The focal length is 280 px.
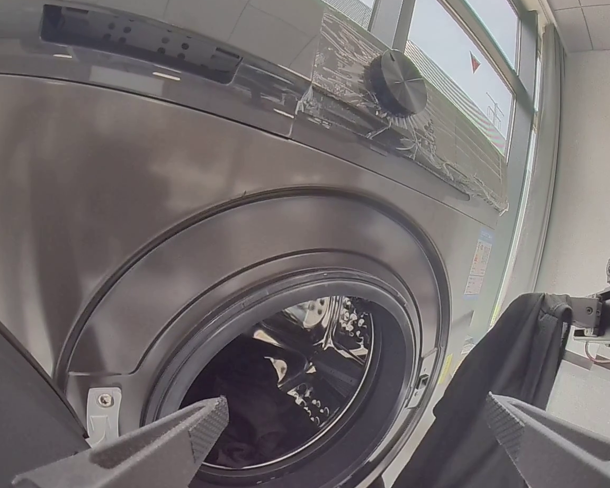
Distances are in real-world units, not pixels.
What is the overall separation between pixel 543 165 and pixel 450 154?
213.0 centimetres

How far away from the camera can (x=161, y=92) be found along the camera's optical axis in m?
0.136

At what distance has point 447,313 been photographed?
1.101 feet

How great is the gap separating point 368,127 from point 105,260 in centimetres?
19.8

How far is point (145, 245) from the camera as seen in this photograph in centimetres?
15.1

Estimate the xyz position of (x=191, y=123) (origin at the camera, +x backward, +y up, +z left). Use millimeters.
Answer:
(-148, 69, 66)

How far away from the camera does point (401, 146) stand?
0.734 feet

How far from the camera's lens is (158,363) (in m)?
0.168

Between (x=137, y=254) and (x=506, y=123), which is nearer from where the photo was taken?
(x=137, y=254)

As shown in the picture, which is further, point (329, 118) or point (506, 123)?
point (506, 123)

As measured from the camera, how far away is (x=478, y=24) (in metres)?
1.138

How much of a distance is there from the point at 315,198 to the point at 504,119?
2.093 m

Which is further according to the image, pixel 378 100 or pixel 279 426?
pixel 279 426

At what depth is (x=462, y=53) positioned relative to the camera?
118.5cm

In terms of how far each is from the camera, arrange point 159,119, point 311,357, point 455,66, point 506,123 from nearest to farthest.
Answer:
point 159,119 → point 311,357 → point 455,66 → point 506,123

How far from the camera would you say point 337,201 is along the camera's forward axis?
0.215 metres

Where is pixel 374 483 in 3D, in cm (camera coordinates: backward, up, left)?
(-34.2, -39.2, -9.9)

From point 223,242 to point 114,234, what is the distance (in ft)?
0.215

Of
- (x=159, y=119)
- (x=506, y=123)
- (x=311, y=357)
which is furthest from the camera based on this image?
(x=506, y=123)

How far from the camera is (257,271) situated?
19.6 centimetres

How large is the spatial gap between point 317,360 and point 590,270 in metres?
2.194

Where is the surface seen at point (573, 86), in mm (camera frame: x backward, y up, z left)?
(-1427, 1397, -2148)

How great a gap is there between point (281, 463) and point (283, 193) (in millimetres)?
376
